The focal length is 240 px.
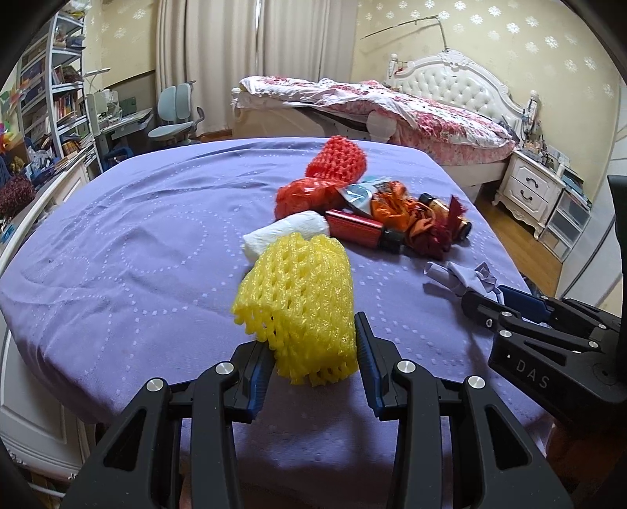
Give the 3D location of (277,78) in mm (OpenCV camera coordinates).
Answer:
(-320, -1580, 1584)

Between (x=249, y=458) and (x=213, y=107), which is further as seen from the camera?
(x=213, y=107)

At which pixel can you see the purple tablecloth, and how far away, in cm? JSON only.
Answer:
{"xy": [137, 243], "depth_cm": 19.7}

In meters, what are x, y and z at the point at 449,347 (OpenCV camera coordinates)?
(0.091, 0.056, 0.137)

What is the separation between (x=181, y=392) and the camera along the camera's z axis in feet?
0.216

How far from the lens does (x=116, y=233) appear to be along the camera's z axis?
20.8 centimetres

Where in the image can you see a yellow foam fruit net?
(298, 290)

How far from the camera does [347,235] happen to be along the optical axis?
20.4 cm

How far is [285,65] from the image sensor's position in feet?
6.993

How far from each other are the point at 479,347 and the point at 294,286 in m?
0.140

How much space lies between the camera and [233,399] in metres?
0.064

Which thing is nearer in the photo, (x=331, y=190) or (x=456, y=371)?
(x=456, y=371)

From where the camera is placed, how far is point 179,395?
64 mm

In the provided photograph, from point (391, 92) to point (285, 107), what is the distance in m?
1.468

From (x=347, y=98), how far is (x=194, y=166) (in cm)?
57.1

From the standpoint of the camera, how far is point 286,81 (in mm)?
1599

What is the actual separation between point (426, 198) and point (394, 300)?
0.482 feet

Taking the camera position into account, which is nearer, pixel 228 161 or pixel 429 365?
pixel 429 365

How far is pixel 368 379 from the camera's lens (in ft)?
0.259
